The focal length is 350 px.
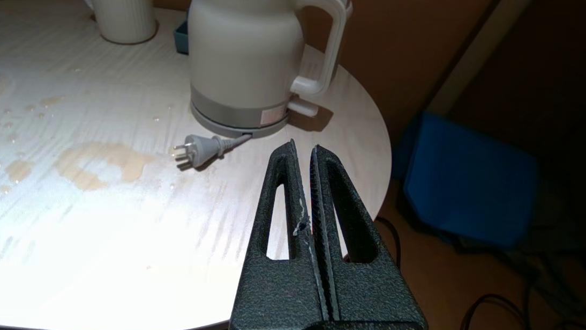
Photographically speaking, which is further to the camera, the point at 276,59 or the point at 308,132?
the point at 308,132

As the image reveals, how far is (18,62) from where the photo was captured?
0.49 m

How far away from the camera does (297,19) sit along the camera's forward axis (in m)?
0.37

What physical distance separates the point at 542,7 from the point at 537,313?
0.57m

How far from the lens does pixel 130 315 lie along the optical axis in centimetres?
27.9

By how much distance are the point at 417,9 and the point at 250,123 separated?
0.48 meters

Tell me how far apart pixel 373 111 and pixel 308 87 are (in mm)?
140

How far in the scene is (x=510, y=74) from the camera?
0.75 metres

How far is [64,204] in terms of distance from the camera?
340 mm

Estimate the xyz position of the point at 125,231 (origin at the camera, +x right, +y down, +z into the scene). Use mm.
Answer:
(-165, 65, 330)

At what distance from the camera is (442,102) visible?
84.0 centimetres

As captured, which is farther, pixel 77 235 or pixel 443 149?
pixel 443 149

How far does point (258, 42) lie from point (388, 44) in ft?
1.62

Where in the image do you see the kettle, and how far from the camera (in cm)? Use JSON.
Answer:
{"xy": [252, 54], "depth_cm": 36.1}

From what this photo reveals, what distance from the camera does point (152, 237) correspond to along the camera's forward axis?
331mm

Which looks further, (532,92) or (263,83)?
(532,92)

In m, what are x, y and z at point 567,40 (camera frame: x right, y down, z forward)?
(0.526, -0.238, 0.675)

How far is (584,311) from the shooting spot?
68.3 centimetres
